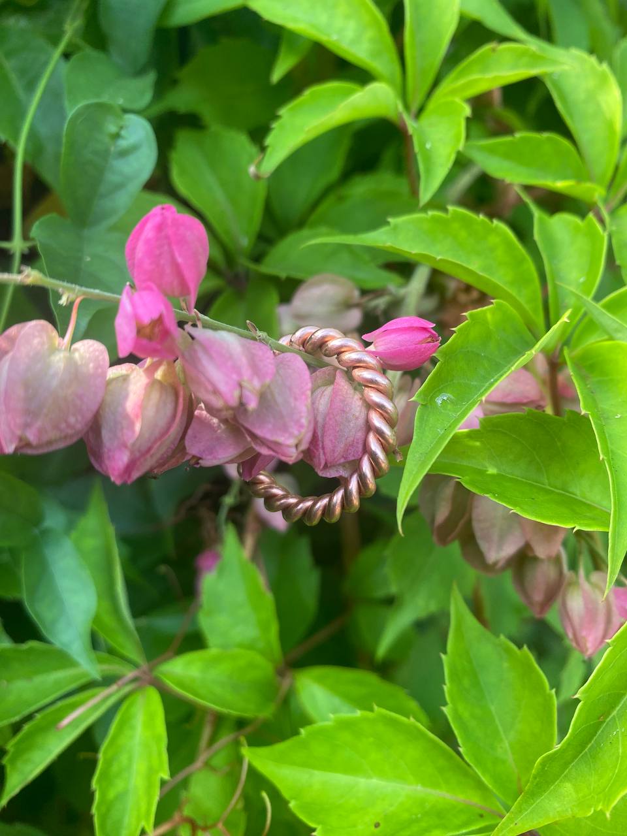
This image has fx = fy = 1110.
[INFO] the bright green leaf at 496,704 length: 3 cm
[INFO] the bright green leaf at 496,704 camera range: 15 cm
[INFO] dist the twisted copper ring at 373,437 to the green leaf at 465,255: 4 cm
[INFO] the green leaf at 465,255-the twisted copper ring at 373,437 closer to camera: the twisted copper ring
[INFO] width (the twisted copper ring at 373,437): 2 cm
